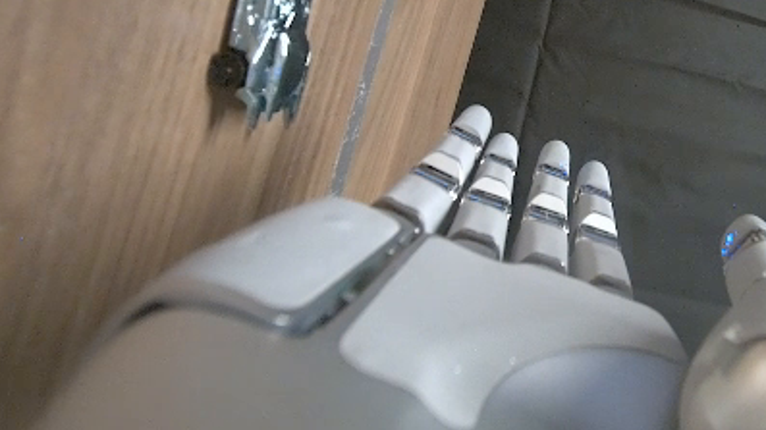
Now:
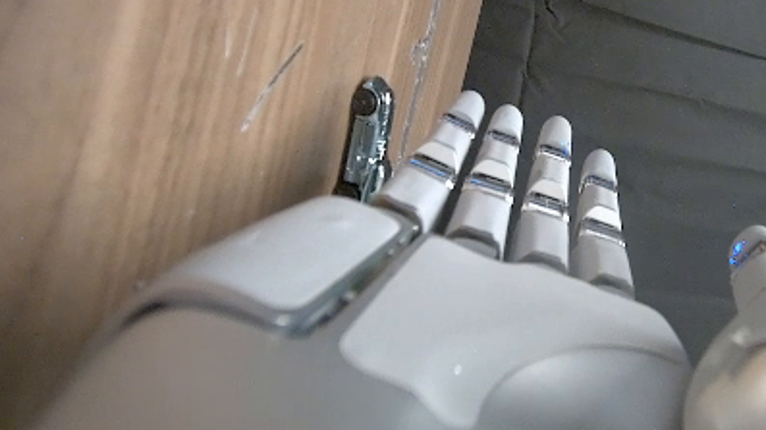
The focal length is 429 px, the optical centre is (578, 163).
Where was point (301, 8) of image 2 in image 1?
out of view
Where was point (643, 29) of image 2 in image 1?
[674, 2]
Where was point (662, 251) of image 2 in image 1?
[691, 254]
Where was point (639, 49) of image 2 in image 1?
[669, 23]
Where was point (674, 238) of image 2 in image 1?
[705, 239]
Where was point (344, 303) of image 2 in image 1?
on the gripper
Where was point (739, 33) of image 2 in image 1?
out of view
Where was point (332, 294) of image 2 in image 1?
on the gripper
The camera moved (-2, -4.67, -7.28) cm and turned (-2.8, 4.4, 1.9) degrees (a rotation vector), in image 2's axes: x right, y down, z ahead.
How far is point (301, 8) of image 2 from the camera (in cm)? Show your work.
Same point in image 1: out of view, so can't triangulate
Estimated depth: about 14.7 cm
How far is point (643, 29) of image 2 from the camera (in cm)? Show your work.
Same point in image 1: (674, 2)
Lens distortion: small, but non-square pixels can throw off triangulation
Estimated depth: about 65.8 cm
